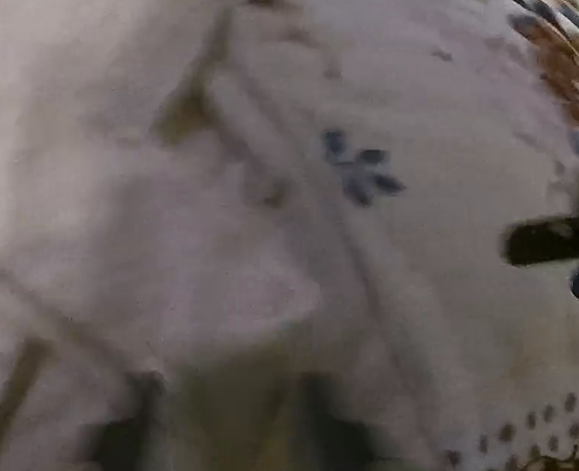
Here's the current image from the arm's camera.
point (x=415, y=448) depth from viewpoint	0.168m
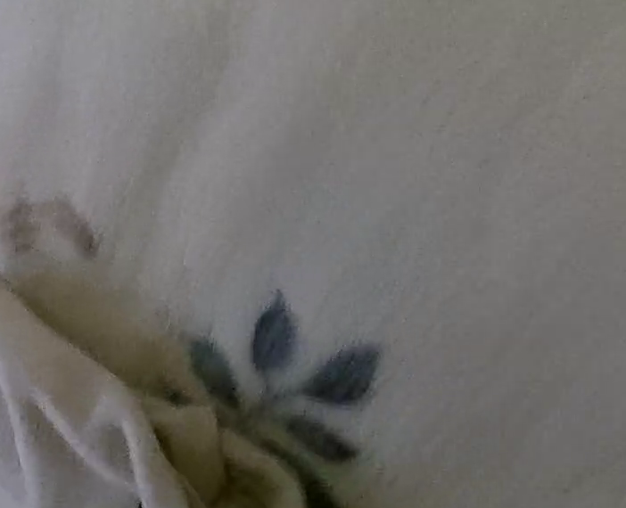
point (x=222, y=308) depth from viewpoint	0.110m
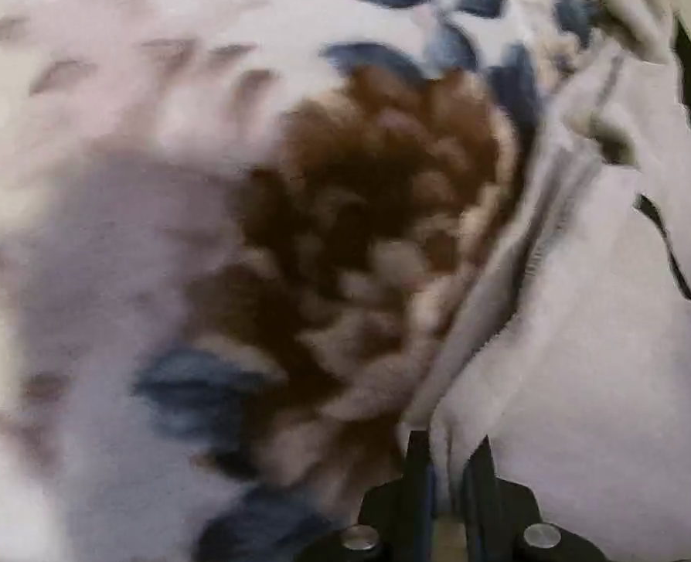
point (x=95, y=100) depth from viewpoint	0.113m
